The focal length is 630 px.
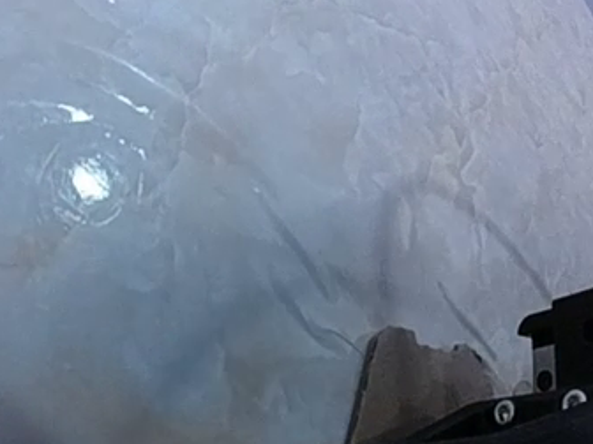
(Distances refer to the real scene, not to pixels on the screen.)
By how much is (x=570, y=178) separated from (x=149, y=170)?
26.2cm

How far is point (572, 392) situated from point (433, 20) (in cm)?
19.7

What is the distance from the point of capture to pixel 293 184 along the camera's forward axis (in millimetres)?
175

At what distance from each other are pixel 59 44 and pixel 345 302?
10.2cm

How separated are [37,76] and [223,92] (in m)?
0.053

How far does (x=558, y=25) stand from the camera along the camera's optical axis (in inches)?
16.41

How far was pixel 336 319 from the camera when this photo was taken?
16.9 centimetres

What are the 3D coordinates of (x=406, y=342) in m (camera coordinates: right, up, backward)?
(0.034, -0.036, -0.184)

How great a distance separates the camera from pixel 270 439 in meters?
0.142

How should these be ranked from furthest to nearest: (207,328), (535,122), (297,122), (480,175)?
(535,122)
(480,175)
(297,122)
(207,328)

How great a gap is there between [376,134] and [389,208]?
27 mm

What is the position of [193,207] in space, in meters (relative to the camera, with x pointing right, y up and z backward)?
(-0.025, 0.004, -0.149)

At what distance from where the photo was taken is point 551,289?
0.268m

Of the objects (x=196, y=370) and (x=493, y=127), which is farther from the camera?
(x=493, y=127)

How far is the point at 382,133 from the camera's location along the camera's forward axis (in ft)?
0.694

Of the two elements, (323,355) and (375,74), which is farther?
(375,74)

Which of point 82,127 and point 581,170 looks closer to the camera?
point 82,127

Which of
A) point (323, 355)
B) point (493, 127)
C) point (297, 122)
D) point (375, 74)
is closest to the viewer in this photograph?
point (323, 355)

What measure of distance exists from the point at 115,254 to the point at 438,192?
0.429ft

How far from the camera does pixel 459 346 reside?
20.4cm

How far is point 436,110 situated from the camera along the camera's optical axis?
0.244 m

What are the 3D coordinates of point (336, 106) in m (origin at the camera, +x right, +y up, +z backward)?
(0.013, 0.037, -0.199)

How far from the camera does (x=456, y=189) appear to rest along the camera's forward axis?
0.765 feet
